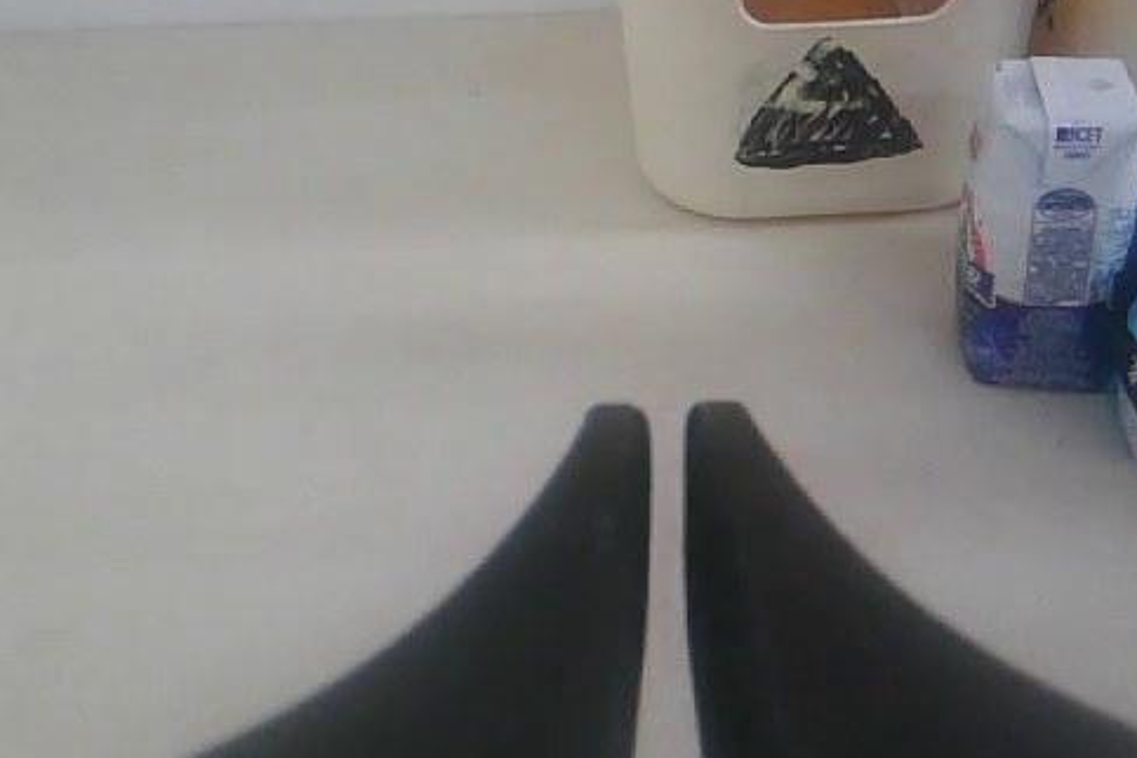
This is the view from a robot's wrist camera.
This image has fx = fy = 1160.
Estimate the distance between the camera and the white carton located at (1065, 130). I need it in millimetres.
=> roughly 327 millimetres
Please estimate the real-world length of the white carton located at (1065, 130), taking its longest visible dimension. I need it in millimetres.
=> roughly 112 millimetres
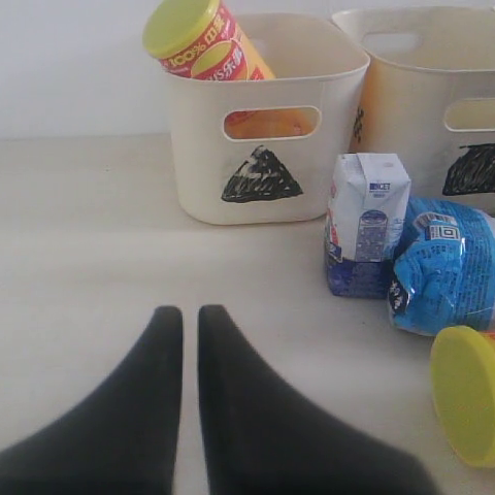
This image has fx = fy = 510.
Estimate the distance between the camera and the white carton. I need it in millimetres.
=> roughly 326 millimetres
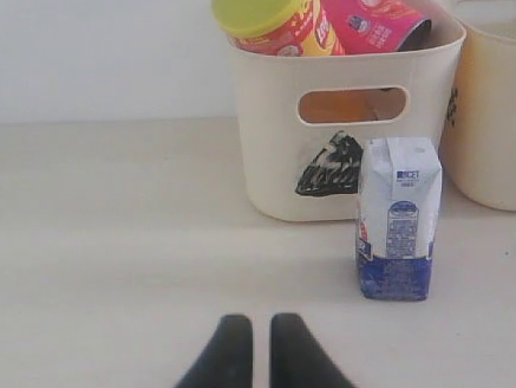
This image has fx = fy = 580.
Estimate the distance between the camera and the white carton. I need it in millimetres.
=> roughly 346 millimetres
